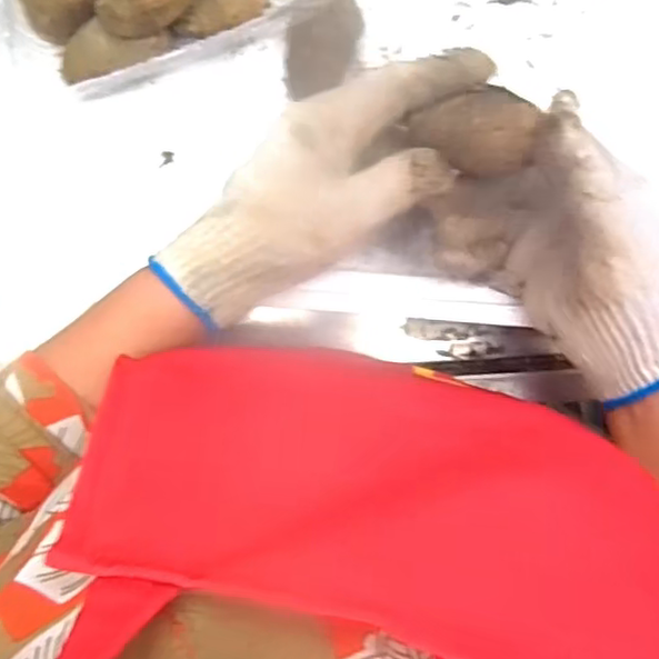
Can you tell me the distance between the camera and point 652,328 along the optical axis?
345mm

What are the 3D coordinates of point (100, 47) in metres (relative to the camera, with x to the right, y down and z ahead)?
(-0.130, -0.158, 0.392)

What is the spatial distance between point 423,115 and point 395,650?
23.3 cm

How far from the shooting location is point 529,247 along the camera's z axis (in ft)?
1.292

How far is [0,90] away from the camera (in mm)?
403

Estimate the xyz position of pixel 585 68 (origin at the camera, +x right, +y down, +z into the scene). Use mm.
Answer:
(140, -147, 431)

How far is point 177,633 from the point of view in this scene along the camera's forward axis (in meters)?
0.181

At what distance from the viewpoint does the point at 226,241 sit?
324 millimetres

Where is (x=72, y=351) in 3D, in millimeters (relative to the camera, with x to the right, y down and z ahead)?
(-121, 10, 323)

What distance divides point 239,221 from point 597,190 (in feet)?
0.515

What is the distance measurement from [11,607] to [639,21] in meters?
0.427

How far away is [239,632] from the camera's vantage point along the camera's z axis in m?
0.186

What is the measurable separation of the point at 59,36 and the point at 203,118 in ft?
0.307

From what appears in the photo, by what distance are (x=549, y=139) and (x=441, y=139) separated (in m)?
0.046

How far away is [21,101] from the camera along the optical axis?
0.408 meters

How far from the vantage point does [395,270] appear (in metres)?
0.443

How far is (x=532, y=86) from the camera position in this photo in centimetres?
43.4
